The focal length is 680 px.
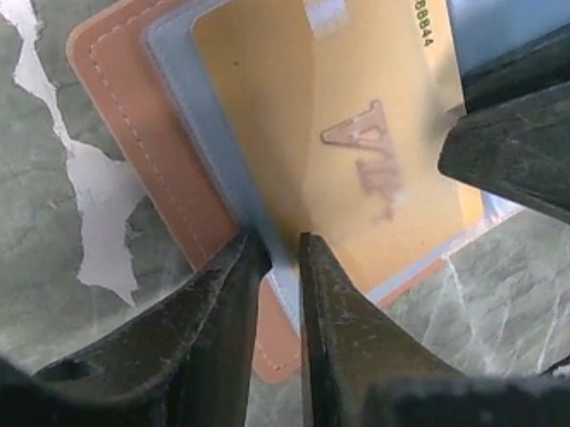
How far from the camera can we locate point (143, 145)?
0.133 meters

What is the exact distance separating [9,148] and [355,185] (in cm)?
7.2

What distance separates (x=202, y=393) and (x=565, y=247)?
0.563 ft

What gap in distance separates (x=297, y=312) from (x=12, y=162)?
0.244 feet

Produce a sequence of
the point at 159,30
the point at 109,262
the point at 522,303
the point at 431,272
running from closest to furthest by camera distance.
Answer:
1. the point at 159,30
2. the point at 109,262
3. the point at 431,272
4. the point at 522,303

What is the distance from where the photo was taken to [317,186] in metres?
0.148

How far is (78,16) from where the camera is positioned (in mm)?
119

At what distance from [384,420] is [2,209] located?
110 millimetres

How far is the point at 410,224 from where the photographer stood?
16.4cm

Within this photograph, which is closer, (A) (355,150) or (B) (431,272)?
(A) (355,150)

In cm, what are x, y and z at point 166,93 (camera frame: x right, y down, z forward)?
(-2.3, -2.3, 12.9)

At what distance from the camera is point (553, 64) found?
14.5 centimetres

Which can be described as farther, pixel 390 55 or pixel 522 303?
pixel 522 303

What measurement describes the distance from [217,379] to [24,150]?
0.208ft

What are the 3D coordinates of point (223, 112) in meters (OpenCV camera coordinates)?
(-0.012, -0.020, 0.132)

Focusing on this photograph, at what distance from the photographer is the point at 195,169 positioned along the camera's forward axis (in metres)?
0.139

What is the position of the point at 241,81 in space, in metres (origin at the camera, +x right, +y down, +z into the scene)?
(-0.008, -0.026, 0.129)

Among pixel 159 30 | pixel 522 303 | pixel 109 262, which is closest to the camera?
pixel 159 30

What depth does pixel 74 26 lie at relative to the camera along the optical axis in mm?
119

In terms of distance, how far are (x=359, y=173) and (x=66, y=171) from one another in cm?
6.2

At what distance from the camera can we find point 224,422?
9.6 cm

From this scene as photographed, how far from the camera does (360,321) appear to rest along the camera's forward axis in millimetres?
95
